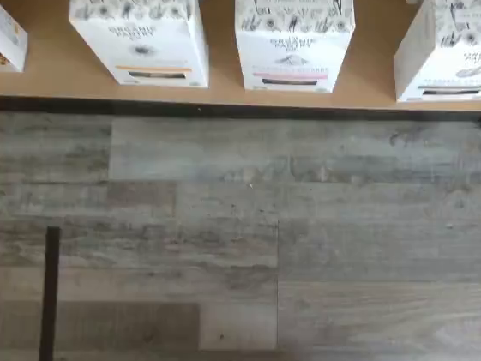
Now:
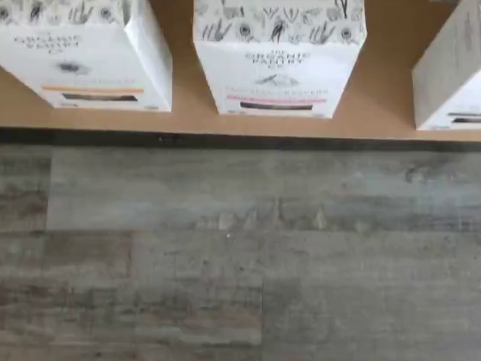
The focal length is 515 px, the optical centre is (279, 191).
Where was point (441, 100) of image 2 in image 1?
[412, 76]
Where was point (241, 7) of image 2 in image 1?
[268, 7]
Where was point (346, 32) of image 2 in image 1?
[341, 24]
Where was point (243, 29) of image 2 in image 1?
[269, 22]
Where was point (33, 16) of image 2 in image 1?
[124, 13]
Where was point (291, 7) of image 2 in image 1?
[303, 7]
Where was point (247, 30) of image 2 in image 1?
[272, 23]
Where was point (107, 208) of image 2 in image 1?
[156, 164]
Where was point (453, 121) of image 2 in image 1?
[423, 93]
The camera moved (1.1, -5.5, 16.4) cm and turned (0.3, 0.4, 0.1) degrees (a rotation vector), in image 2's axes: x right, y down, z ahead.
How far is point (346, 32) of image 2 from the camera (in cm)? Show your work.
Same point in image 1: (341, 24)
Lens distortion: small
With the camera's turn undone = (341, 24) rotated by (-0.3, -0.4, -0.1) degrees = (337, 27)
Parallax in x = 337 - 346 = -9 px, too small to triangulate
Estimated depth ≈ 36.3 cm
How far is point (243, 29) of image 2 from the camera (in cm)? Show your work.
Same point in image 1: (269, 22)
Lens distortion: small
With the camera's turn undone = (269, 22) rotated by (-0.3, -0.4, -0.1) degrees = (265, 25)
Parallax in x = 265 - 243 = 22 px
Pixels from centre = 265 - 279 = -14 px
Depth = (focal length * move right - pixels from centre * move ahead) / parallax = (515 * 1.1 - (-14) * 16.4) / 22 = (566.5 - (-229.6)) / 22 = 796.1 / 22 = 36.2 cm
